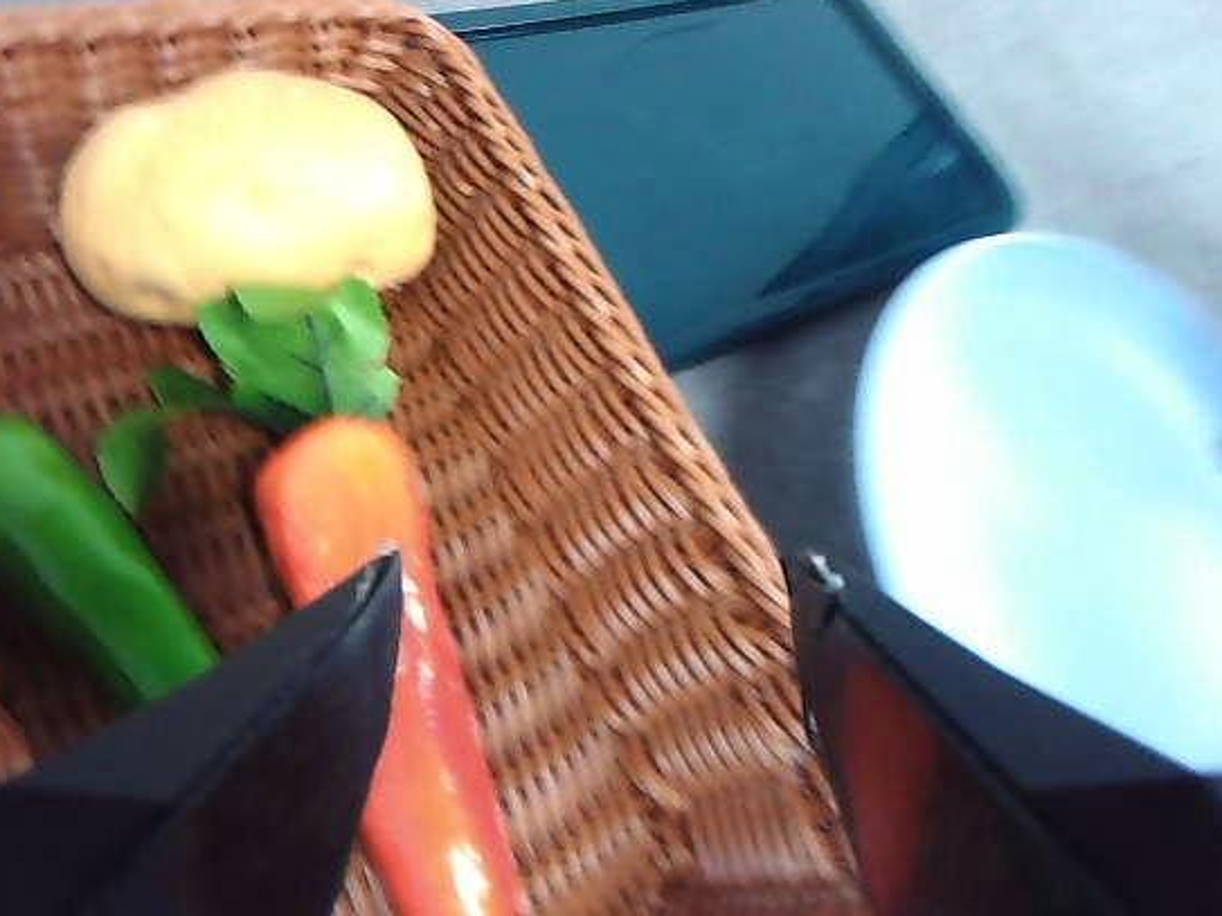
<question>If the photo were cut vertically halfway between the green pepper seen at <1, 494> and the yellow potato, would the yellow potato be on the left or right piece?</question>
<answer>right</answer>
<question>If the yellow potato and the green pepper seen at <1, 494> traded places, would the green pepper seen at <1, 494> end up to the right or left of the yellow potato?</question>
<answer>right</answer>
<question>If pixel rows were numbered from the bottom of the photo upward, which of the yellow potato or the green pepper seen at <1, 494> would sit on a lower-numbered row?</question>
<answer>the green pepper</answer>
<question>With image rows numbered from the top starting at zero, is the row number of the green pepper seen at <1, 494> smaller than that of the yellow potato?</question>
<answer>no</answer>
